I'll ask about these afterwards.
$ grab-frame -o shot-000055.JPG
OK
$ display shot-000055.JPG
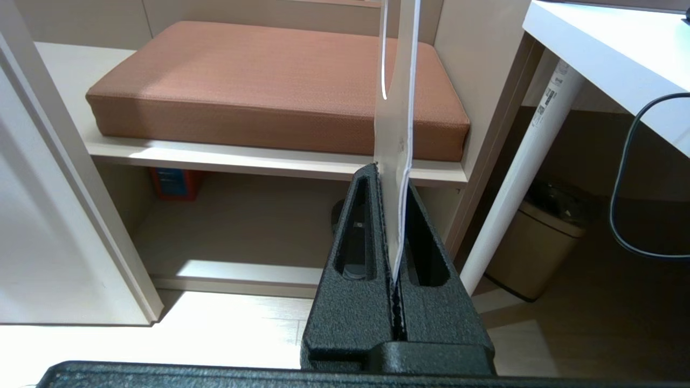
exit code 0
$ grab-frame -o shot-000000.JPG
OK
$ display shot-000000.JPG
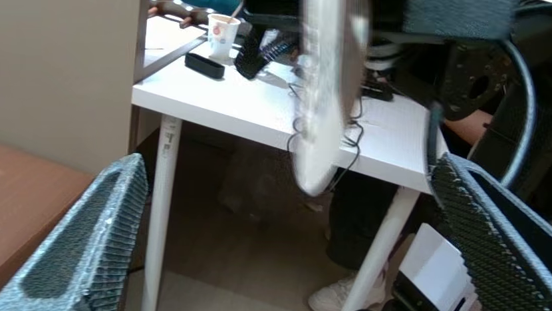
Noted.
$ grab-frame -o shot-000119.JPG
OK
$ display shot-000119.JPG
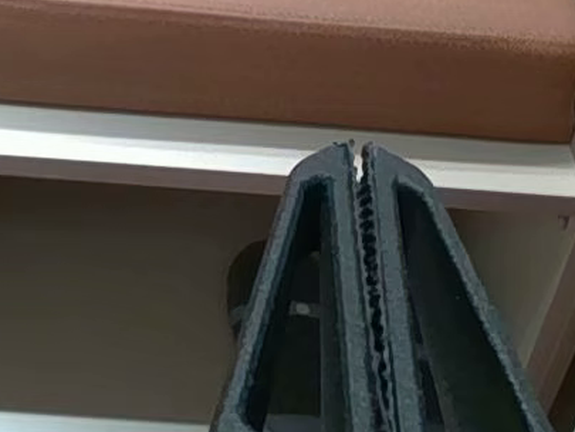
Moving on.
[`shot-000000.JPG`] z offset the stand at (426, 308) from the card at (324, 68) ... 17.6 inches
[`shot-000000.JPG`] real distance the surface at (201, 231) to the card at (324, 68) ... 59.6 inches
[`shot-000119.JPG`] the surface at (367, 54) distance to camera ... 24.4 inches
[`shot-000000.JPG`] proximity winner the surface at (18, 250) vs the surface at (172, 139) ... the surface at (18, 250)
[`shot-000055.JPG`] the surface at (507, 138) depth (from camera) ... 23.9 inches
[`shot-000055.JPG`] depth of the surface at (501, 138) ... 22.2 inches
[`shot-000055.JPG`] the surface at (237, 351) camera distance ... 30.9 inches
